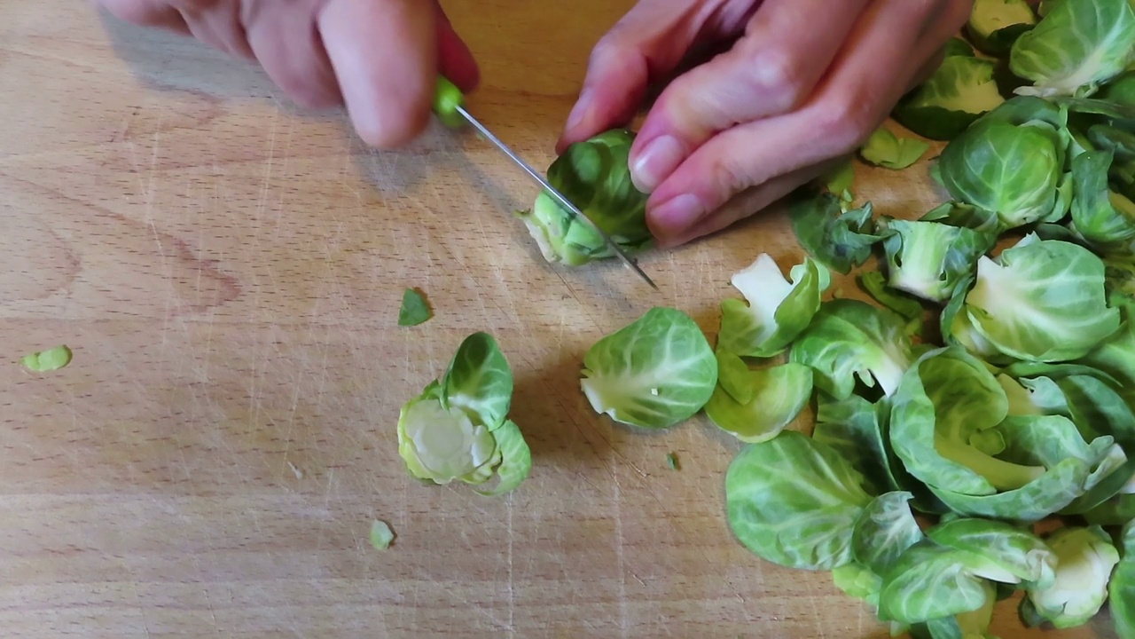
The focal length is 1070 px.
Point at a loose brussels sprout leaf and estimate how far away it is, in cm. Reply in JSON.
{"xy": [1042, 302], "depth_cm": 26.6}
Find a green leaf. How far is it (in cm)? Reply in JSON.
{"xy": [794, 501], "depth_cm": 24.7}
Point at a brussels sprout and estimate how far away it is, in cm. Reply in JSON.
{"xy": [466, 423], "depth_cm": 24.7}
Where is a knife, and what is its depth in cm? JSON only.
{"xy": [461, 116], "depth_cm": 26.2}
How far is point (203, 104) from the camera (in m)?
0.276
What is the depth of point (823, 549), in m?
0.248
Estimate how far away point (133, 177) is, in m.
0.266
